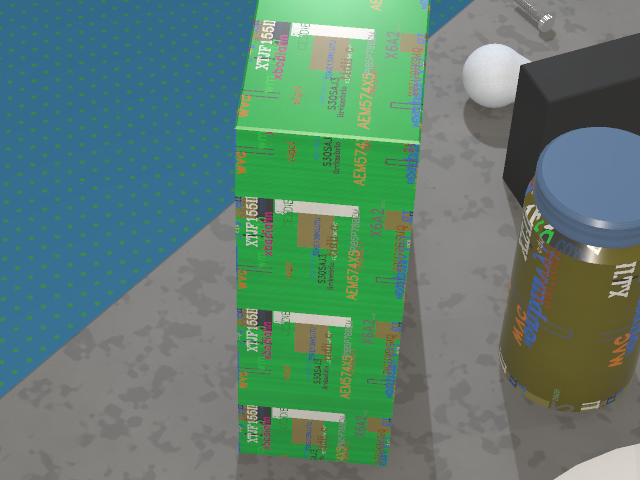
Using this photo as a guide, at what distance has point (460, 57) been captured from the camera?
0.89 m

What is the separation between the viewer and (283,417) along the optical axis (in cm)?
69.0

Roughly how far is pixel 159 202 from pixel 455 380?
1.04 m

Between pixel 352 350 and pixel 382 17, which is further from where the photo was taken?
pixel 352 350

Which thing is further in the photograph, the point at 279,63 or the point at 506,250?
the point at 506,250

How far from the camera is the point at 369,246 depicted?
606 millimetres

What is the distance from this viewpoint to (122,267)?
1.69 metres

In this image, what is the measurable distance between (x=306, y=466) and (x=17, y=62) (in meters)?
1.27

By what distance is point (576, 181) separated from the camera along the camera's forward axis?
65.3cm

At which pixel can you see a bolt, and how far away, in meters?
(543, 20), 0.895 meters

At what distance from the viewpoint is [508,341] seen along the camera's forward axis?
72.2cm

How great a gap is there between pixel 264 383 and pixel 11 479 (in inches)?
4.68

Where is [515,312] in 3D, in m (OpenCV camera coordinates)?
(0.083, 0.031, 0.706)

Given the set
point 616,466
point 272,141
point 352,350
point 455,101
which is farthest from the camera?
point 455,101

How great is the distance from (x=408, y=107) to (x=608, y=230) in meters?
0.11

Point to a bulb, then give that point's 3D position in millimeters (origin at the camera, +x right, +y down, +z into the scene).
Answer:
(492, 75), at (87, -83, 836)

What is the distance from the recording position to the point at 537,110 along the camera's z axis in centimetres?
76.5

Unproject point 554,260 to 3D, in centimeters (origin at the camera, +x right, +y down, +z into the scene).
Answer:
(9.3, 0.8, 66.1)

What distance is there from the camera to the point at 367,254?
60.9 centimetres
